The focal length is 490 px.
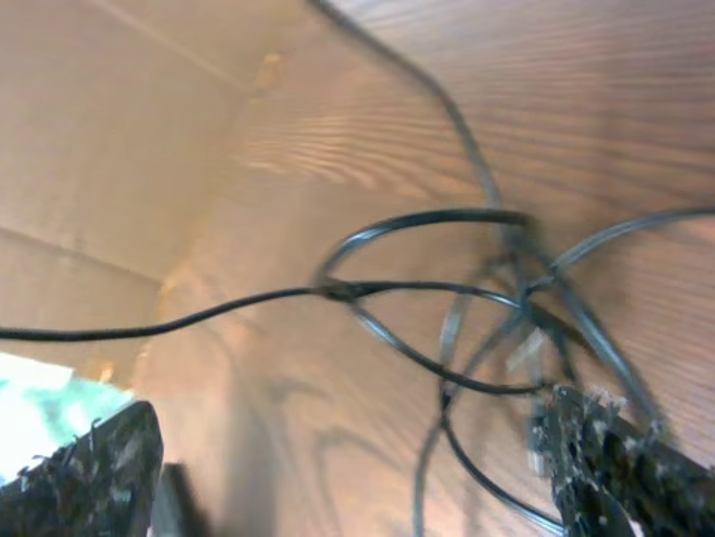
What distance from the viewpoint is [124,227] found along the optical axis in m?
0.814

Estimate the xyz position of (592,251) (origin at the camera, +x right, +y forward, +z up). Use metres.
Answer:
(0.125, 0.262, 0.009)

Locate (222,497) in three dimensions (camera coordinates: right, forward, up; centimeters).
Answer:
(-13.6, 48.0, -23.0)

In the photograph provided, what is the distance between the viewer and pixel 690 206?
23.1 cm

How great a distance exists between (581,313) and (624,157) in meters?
0.089

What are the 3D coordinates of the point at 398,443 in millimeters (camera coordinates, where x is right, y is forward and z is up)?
(27, 324, -117)

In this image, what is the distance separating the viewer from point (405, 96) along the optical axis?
0.465 metres

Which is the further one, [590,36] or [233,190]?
[233,190]

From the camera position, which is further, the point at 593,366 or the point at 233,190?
the point at 233,190

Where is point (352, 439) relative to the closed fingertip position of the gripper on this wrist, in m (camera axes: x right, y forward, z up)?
(0.000, 0.264, -0.092)

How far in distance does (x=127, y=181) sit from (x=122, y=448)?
2.681 ft

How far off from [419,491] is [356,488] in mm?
61

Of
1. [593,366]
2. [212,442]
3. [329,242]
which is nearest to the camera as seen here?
[593,366]

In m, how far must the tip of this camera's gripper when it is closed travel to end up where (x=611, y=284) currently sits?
0.204

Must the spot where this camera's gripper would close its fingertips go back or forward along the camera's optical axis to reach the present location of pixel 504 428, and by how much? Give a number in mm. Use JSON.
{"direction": "forward", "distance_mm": 172}

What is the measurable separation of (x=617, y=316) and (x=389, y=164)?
0.258m

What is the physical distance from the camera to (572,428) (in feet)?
0.272

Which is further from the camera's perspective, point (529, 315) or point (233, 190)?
point (233, 190)

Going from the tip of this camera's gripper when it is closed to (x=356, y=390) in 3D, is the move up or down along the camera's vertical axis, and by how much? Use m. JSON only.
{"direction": "down", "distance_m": 0.060}

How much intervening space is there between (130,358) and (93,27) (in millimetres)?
560

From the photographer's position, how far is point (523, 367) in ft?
0.888

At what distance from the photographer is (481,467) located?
0.270 meters

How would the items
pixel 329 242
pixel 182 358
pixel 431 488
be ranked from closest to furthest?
pixel 431 488
pixel 329 242
pixel 182 358

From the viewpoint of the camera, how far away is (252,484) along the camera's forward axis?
444 mm

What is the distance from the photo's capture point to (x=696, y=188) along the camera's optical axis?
232mm

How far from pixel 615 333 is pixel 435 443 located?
12.5 centimetres

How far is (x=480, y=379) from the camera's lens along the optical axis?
29.0 centimetres
